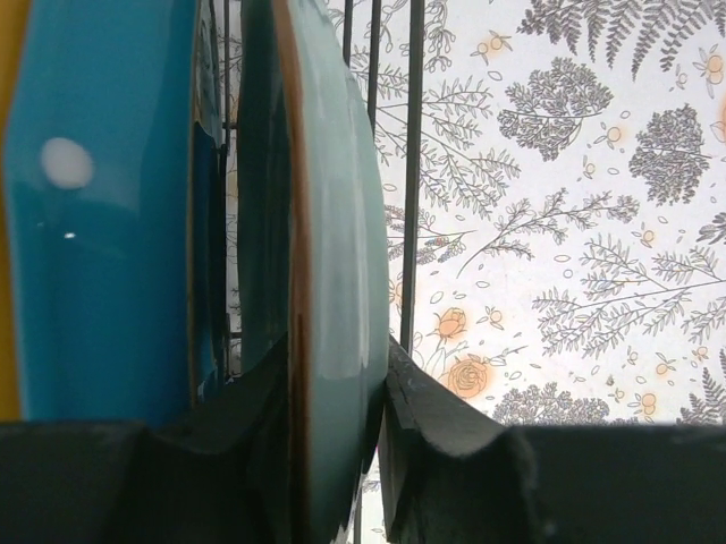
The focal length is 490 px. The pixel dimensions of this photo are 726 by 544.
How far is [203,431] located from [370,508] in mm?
279

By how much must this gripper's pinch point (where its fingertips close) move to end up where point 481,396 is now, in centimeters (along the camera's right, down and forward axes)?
(8.4, 6.1, 17.1)

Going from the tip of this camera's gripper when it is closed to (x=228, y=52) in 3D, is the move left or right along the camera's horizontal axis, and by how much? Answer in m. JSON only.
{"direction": "left", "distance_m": 0.061}

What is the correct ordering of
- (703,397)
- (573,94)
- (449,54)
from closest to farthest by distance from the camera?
(449,54) → (573,94) → (703,397)

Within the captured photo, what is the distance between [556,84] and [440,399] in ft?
0.872

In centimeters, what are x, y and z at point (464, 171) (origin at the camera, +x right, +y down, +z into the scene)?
(6.0, -5.9, 29.1)

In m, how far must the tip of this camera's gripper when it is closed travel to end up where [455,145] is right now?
0.178

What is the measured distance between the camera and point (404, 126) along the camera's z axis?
0.278 m

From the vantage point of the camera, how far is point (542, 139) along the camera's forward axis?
298mm

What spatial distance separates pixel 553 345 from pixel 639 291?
70 millimetres

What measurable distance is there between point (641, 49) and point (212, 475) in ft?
1.154

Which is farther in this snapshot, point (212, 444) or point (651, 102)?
point (651, 102)

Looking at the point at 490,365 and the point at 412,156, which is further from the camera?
the point at 490,365

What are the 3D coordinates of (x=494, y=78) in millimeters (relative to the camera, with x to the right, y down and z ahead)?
(76, -112, 286)

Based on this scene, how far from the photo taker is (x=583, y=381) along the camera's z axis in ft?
1.099

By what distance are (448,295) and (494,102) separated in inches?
4.61

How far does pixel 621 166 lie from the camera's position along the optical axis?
12.31 inches

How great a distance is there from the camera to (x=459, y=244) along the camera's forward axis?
299mm

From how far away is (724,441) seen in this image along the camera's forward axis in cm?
3.4

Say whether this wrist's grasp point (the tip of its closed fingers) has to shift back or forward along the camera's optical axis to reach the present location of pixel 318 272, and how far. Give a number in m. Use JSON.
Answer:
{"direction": "back", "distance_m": 0.062}

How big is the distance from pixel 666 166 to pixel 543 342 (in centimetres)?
13.9

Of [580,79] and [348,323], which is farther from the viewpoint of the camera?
[580,79]

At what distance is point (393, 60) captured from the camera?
0.890ft

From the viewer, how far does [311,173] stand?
0.086 m

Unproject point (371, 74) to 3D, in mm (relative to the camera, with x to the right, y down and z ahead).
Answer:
(4, -107, 264)

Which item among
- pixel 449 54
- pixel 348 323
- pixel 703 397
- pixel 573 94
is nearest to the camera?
pixel 348 323

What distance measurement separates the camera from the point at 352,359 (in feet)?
0.306
